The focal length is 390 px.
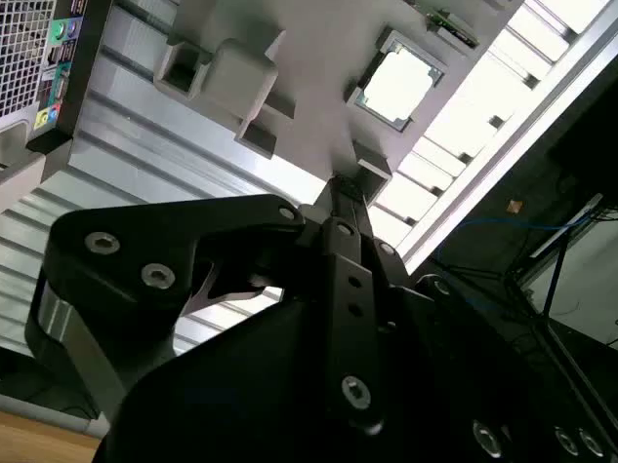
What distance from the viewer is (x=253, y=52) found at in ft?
0.598

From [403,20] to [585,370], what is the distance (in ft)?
6.307

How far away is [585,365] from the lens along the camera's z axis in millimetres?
1631

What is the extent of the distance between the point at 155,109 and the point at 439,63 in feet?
0.778

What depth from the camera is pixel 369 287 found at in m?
0.098

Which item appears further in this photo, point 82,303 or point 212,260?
point 212,260

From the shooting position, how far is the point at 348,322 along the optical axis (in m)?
0.082

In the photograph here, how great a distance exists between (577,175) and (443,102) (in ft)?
3.496

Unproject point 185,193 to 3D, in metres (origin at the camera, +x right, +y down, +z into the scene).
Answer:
(-0.121, -0.037, 0.377)

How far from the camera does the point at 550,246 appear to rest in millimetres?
1178

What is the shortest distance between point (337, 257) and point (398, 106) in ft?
0.794

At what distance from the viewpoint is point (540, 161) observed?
1.231 meters

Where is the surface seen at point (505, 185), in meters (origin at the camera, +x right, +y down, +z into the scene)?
(0.654, -0.153, 1.281)

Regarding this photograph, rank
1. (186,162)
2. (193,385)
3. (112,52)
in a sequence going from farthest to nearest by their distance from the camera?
(186,162) → (112,52) → (193,385)

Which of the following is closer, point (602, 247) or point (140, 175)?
point (140, 175)

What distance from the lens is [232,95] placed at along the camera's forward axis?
0.183 metres

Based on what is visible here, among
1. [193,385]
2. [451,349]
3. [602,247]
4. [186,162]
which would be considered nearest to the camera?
[193,385]

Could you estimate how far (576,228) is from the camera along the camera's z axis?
1.207 m

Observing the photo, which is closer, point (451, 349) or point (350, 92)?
point (451, 349)

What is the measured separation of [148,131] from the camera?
0.342 m

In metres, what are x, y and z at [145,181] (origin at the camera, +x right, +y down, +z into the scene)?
(-0.157, -0.048, 0.370)

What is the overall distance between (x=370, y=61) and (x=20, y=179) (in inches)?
10.89

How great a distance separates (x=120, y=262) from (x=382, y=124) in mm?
290
